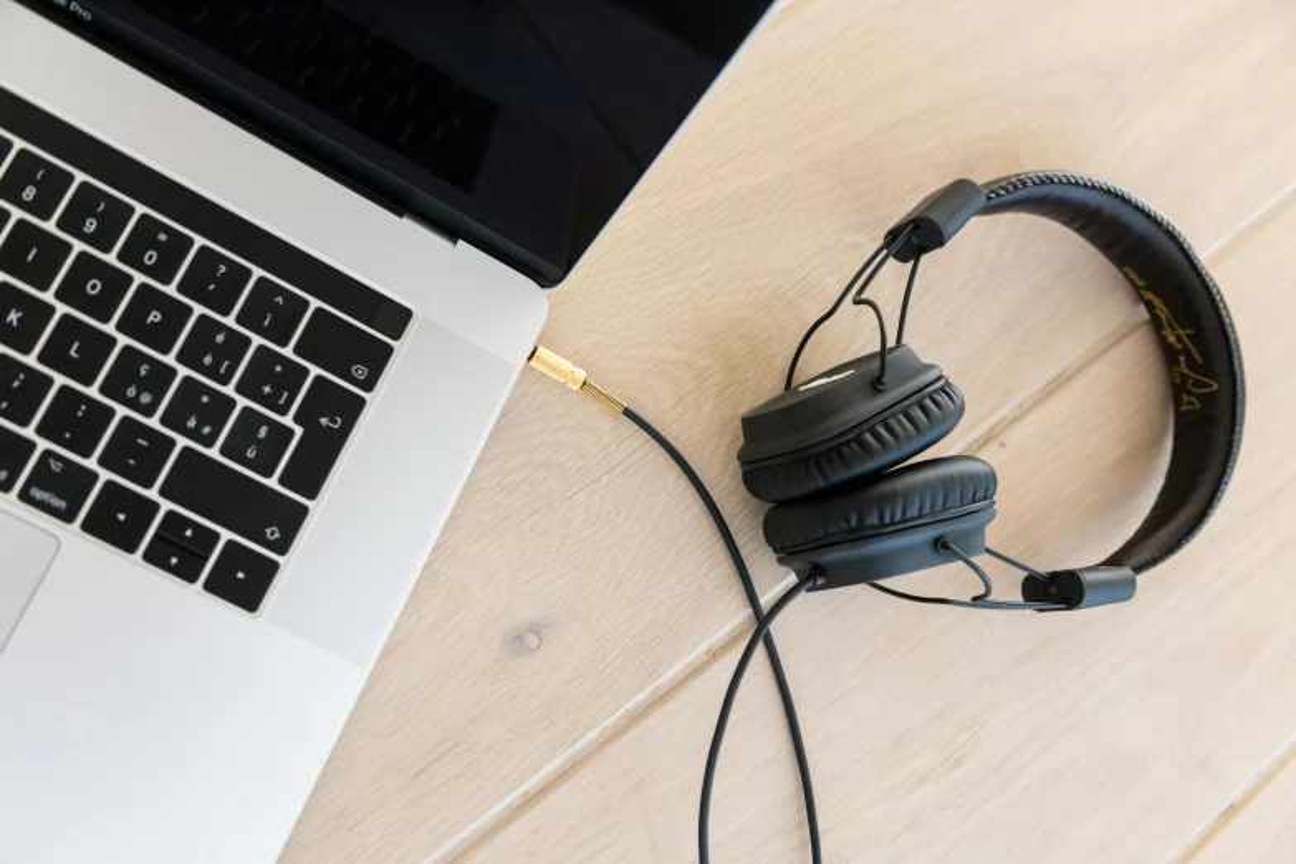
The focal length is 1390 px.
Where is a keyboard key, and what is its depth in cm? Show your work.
Pixel: (234, 500)
Opposite edges: (171, 469), (297, 533)
Apparent span = √((297 − 171)² + (533 − 469)²) = 141 px
Real span ≈ 3.5 cm
Depth = focal length × real span / apparent span = 1390 × 3.5 / 141 = 34.5 cm
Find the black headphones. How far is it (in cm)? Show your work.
Pixel: (922, 406)
Opposite edges: (768, 520), (1220, 302)
Apparent span = √((1220 − 768)² + (520 − 302)²) = 502 px
Real span ≈ 13.8 cm
Depth = focal length × real span / apparent span = 1390 × 13.8 / 502 = 38.2 cm
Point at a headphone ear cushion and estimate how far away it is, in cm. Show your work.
Pixel: (884, 504)
Opposite edges: (765, 535), (995, 477)
Apparent span = √((995 − 765)² + (535 − 477)²) = 237 px
Real span ≈ 6.3 cm
Depth = focal length × real span / apparent span = 1390 × 6.3 / 237 = 36.9 cm
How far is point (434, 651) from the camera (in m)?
0.38
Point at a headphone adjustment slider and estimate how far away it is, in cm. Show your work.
Pixel: (1081, 586)
Opposite edges: (1022, 590), (1136, 585)
Apparent span = √((1136 − 1022)² + (590 − 585)²) = 114 px
Real span ≈ 3.2 cm
Depth = focal length × real span / apparent span = 1390 × 3.2 / 114 = 39.0 cm
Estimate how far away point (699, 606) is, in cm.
40.1
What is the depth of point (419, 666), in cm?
38.2
